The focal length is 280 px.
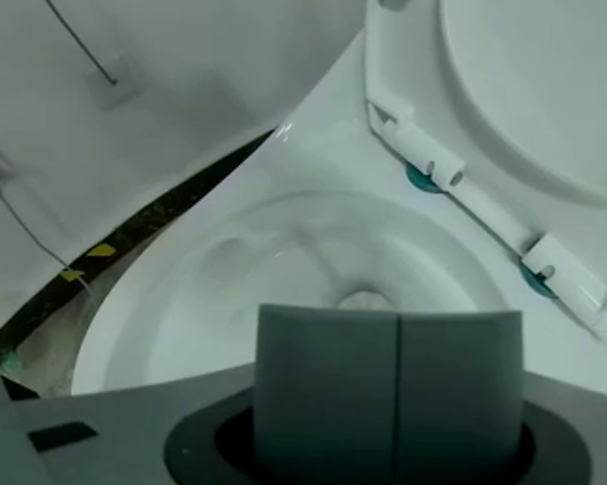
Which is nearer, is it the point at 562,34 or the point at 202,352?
the point at 562,34

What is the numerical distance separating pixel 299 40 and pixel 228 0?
0.732 feet

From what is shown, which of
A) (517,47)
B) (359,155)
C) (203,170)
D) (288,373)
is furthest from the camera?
(203,170)

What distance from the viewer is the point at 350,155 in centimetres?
28.0

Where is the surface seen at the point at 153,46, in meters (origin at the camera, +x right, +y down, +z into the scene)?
(-0.338, -0.391, 0.512)

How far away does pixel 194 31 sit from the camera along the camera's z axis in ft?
1.744

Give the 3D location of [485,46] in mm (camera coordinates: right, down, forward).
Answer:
(118, -137, 140)

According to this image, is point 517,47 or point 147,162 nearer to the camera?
point 517,47

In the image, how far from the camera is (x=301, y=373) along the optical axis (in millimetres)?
67

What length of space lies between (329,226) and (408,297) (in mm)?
121

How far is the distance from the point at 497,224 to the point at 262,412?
0.212 meters

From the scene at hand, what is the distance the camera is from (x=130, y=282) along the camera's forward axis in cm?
25.9

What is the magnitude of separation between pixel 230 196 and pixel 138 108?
1.612 feet

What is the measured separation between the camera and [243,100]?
2.344 feet

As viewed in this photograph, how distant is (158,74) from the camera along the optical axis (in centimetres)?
56.0

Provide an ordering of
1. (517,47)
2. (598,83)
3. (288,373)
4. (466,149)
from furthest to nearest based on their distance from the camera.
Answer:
(466,149) > (517,47) > (598,83) > (288,373)

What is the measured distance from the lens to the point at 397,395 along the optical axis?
61mm

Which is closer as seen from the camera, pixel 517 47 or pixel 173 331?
pixel 517 47

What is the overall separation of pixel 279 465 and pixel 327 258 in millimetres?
278

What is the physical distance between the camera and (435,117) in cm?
20.1

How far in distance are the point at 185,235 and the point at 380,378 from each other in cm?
25.4

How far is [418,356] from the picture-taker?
6.1 centimetres

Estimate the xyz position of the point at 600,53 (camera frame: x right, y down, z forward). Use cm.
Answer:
(16.7, -11.2, 8.4)
